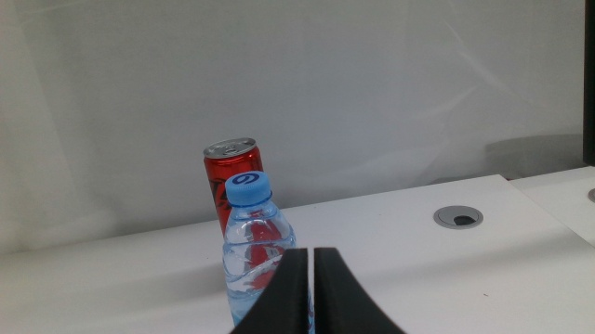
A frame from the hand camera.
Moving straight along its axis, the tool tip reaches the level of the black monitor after 30cm.
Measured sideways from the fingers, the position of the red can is 7cm to the left.
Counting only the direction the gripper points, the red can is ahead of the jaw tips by 28cm.
